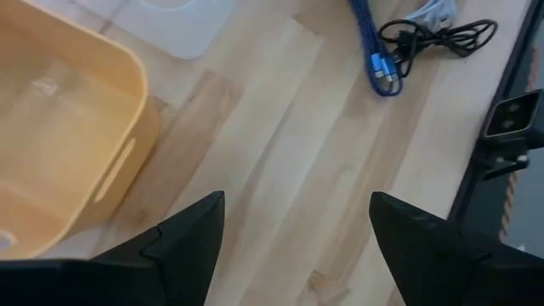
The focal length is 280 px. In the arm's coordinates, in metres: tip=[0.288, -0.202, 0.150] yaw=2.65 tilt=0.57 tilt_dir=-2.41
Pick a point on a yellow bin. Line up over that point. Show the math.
Yellow bin: at (80, 121)
Where the gripper would land: (251, 205)
Offset right in the picture ~ -0.154 m
Offset up in the picture ~ 0.074 m
Picture right, in the arm's axes = (cos(yaw), sin(yaw)) = (cos(2.65), sin(2.65)) = (-0.882, 0.472)
Picture up, in the arm's axes = (-sin(yaw), cos(yaw)) = (-0.472, -0.882)
Move = offset right * picture right + offset up * picture up = -0.154 * (-0.882, 0.472) + 0.074 * (-0.472, -0.882) = (0.101, -0.138) m
New position = tip + move = (0.288, -0.202) + (0.101, -0.138) = (0.389, -0.340) m
Distance to move = sqrt(0.101**2 + (-0.138)**2) = 0.171 m
Lined up to begin with (within 0.02 m)? 0.171 >= 0.02, so no
